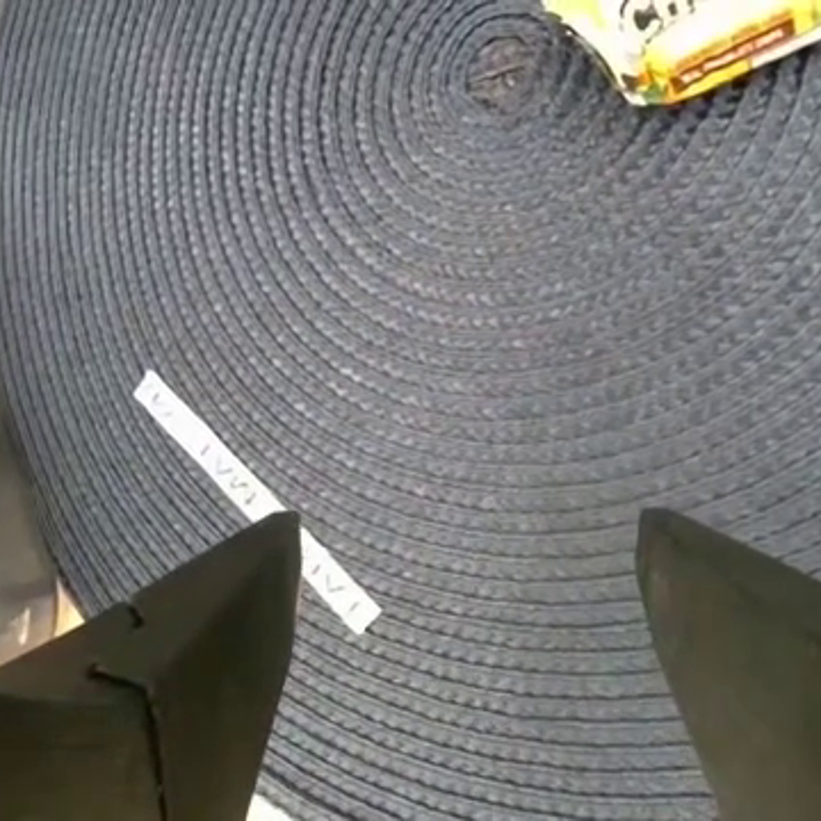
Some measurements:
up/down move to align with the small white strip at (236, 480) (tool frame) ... Down 28 millimetres.
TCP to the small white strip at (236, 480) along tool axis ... 85 millimetres.
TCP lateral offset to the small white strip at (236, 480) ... Left 56 millimetres.
